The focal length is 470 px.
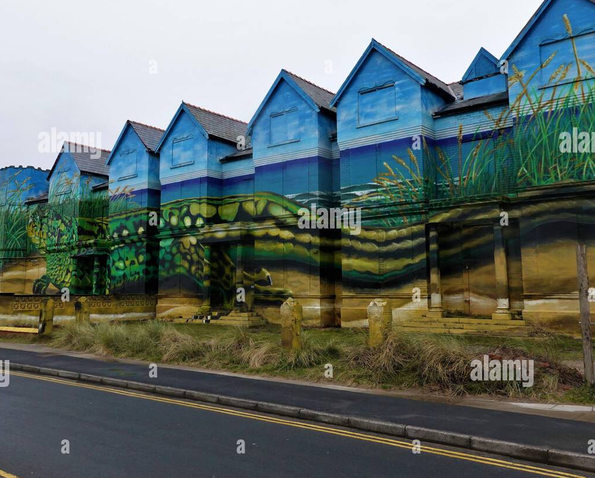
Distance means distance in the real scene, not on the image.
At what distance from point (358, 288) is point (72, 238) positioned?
23106 mm

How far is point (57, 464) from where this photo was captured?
6.03 m

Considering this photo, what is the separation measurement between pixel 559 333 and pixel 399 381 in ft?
28.3

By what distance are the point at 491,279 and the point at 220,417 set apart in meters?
14.0

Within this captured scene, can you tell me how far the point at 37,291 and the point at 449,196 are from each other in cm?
3266

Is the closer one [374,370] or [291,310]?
[374,370]

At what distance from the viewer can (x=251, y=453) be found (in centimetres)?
636

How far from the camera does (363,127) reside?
21.7 meters

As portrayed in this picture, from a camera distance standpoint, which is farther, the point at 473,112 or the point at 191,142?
the point at 191,142

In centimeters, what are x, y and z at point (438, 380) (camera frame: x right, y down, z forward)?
(300, 301, 988)

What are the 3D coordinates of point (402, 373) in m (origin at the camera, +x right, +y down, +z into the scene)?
(2.39, 3.08, 10.65)

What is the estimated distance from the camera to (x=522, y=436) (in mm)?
6554

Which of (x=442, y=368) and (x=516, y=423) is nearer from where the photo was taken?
(x=516, y=423)

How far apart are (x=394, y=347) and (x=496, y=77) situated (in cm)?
1631

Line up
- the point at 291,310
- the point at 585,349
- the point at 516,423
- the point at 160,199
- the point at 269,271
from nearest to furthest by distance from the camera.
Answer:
the point at 516,423 → the point at 585,349 → the point at 291,310 → the point at 269,271 → the point at 160,199

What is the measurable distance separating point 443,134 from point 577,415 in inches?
589

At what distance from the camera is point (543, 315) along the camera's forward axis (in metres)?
16.3

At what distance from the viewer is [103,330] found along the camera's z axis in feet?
58.6

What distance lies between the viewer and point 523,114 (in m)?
17.5

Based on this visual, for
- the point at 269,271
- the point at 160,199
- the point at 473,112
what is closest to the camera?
the point at 473,112

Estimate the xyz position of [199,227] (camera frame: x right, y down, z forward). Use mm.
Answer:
(-5496, -637, 27294)

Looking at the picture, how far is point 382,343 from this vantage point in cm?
1162

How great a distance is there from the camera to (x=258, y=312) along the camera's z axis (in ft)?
79.9
